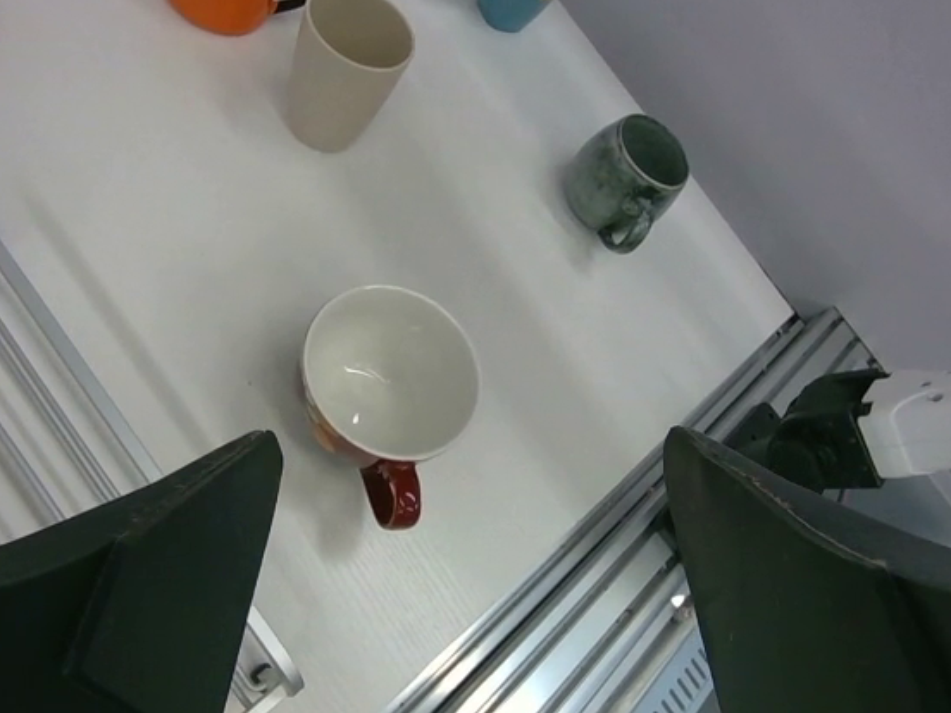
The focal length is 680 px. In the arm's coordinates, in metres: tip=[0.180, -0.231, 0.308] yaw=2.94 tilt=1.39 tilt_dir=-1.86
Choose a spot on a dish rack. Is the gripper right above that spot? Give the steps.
Dish rack: at (52, 457)
Spot straight below the gripper: (246, 610)
Gap right in the image ≈ -0.118 m
Gap up in the image ≈ 0.071 m
Image right, in the arm's axes = (cos(yaw), sin(yaw)) = (cos(2.94), sin(2.94)) = (-0.980, 0.200)
Image up, in the arm's axes = (-sin(yaw), cos(yaw)) = (-0.200, -0.980)
Move = gap right × image right + gap up × image up = -0.118 × (-0.980, 0.200) + 0.071 × (-0.200, -0.980) = (0.101, -0.093) m
Goal = tip + move = (0.180, -0.231) + (0.101, -0.093) = (0.281, -0.324) m
Distance to move = √(0.101² + (-0.093)²) = 0.137 m
Lined up (within 0.02 m)? 0.137 ≥ 0.02, so no
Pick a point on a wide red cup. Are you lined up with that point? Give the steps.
Wide red cup: at (390, 365)
Spot straight below the gripper: (246, 610)
Gap right in the image ≈ 0.067 m
Gap up in the image ≈ 0.161 m
Image right, in the arm's axes = (cos(yaw), sin(yaw)) = (cos(2.94), sin(2.94)) = (-0.980, 0.200)
Image up, in the arm's axes = (-sin(yaw), cos(yaw)) = (-0.200, -0.980)
Move = gap right × image right + gap up × image up = 0.067 × (-0.980, 0.200) + 0.161 × (-0.200, -0.980) = (-0.098, -0.144) m
Goal = tip + move = (0.180, -0.231) + (-0.098, -0.144) = (0.082, -0.375) m
Distance to move = √((-0.098)² + (-0.144)²) = 0.174 m
Lined up (within 0.02 m)? 0.174 ≥ 0.02, so no
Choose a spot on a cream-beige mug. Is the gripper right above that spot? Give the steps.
Cream-beige mug: at (355, 43)
Spot straight below the gripper: (246, 610)
Gap right in the image ≈ 0.003 m
Gap up in the image ≈ 0.394 m
Image right, in the arm's axes = (cos(yaw), sin(yaw)) = (cos(2.94), sin(2.94)) = (-0.980, 0.200)
Image up, in the arm's axes = (-sin(yaw), cos(yaw)) = (-0.200, -0.980)
Move = gap right × image right + gap up × image up = 0.003 × (-0.980, 0.200) + 0.394 × (-0.200, -0.980) = (-0.082, -0.386) m
Goal = tip + move = (0.180, -0.231) + (-0.082, -0.386) = (0.098, -0.617) m
Distance to move = √((-0.082)² + (-0.386)²) = 0.395 m
Lined up (within 0.02 m)? 0.395 ≥ 0.02, so no
